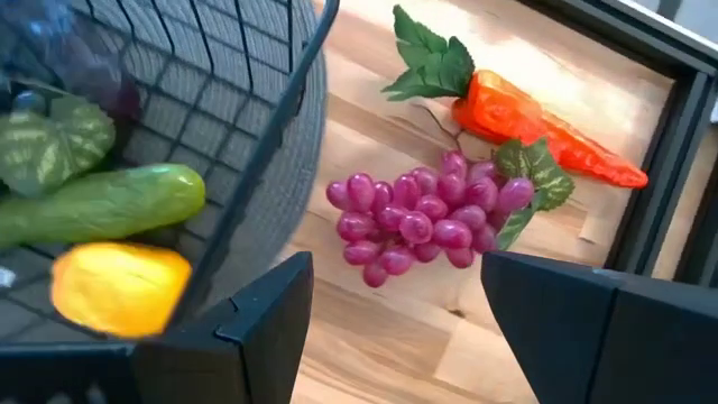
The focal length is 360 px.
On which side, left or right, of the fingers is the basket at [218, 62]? left
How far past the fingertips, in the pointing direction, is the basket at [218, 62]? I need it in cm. 17.2 centimeters
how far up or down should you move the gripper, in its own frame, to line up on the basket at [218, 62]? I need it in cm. 5.9 centimeters up
